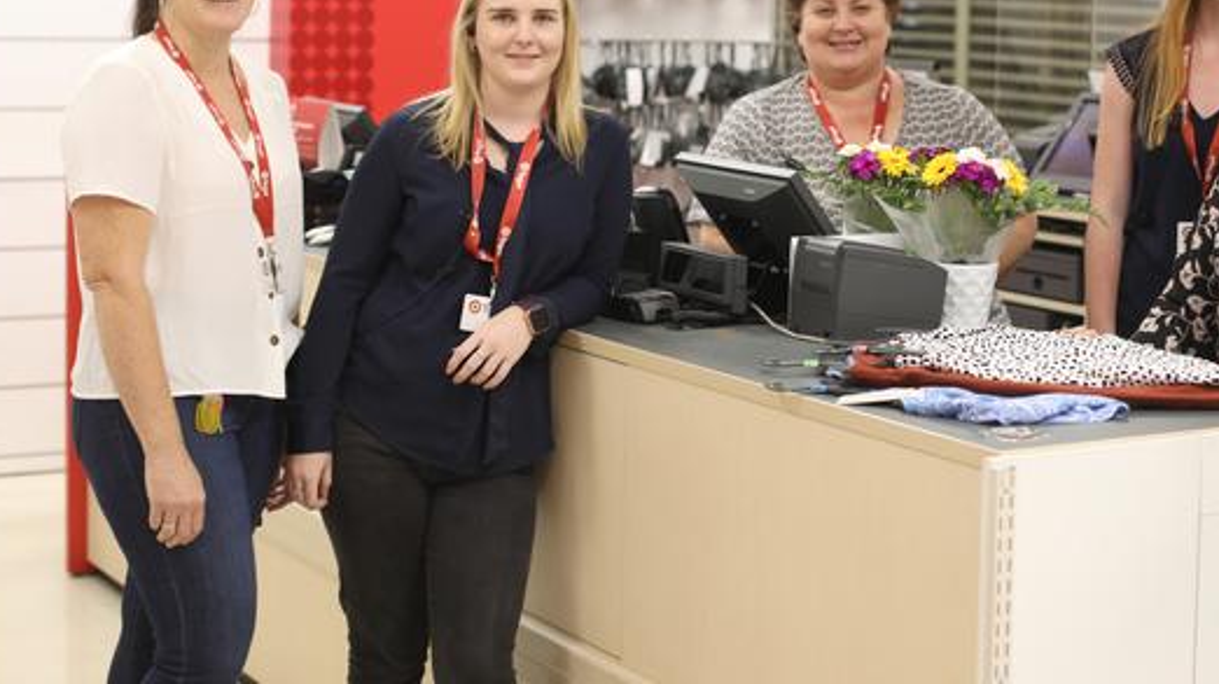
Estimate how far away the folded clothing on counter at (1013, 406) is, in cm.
308.4
